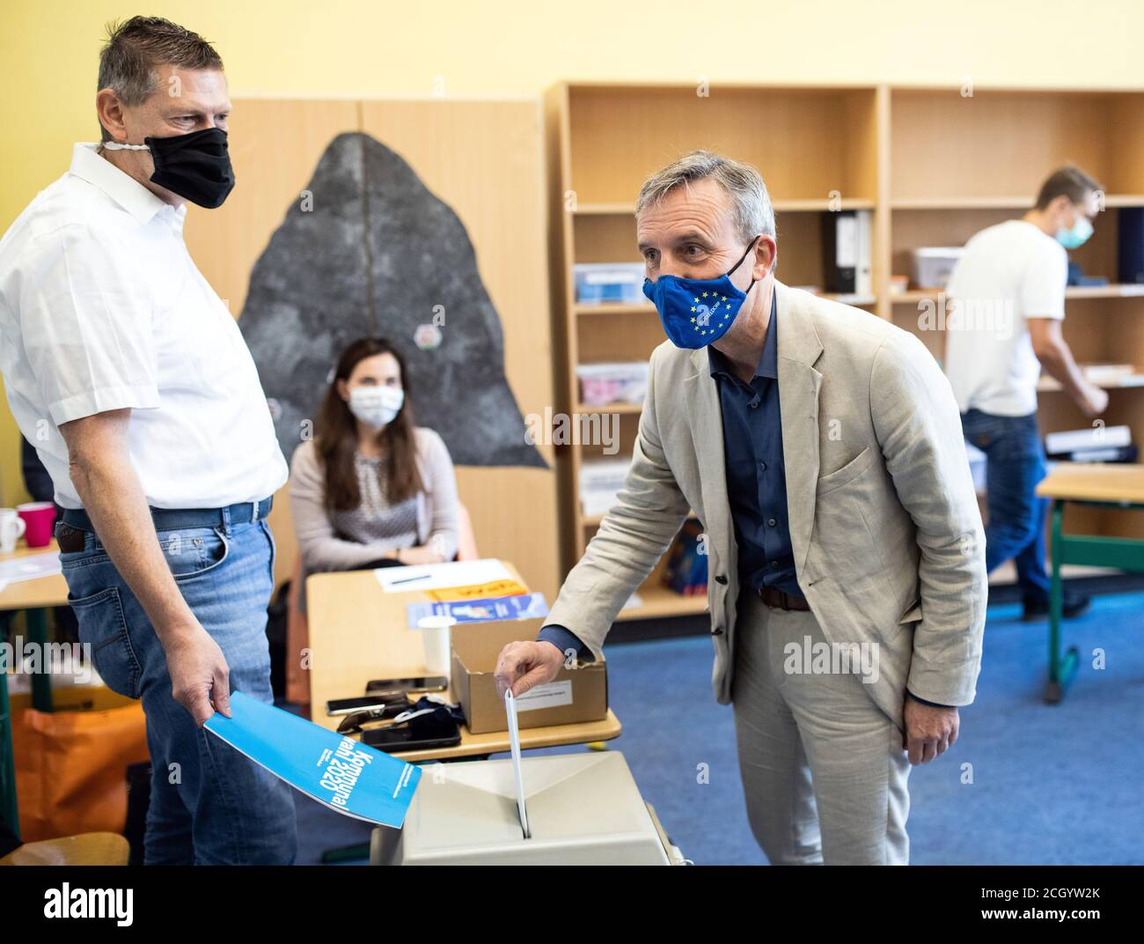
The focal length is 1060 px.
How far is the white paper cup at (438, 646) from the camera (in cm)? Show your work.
Edge pixels: (436, 615), (433, 675)
True size ≈ 9.8 cm
Size in the image = √((436 − 433)² + (675 − 615)²) = 60 px
Depth = focal length × true size / size in the image = 1060 × 9.8 / 60 = 173.1 cm
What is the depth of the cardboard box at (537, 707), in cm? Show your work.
Edge pixels: (450, 676), (607, 676)
True size ≈ 22.6 cm
Size in the image = 607 − 450 = 157 px
Depth = focal length × true size / size in the image = 1060 × 22.6 / 157 = 152.6 cm
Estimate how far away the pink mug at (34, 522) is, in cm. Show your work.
Edge pixels: (36, 502), (36, 548)
True size ≈ 11.7 cm
Size in the image = 548 − 502 = 46 px
Depth = focal length × true size / size in the image = 1060 × 11.7 / 46 = 269.6 cm
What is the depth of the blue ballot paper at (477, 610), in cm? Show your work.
Edge pixels: (407, 617), (547, 604)
True size ≈ 26.2 cm
Size in the image = √((547 − 407)² + (617 − 604)²) = 141 px
Depth = focal length × true size / size in the image = 1060 × 26.2 / 141 = 197.0 cm
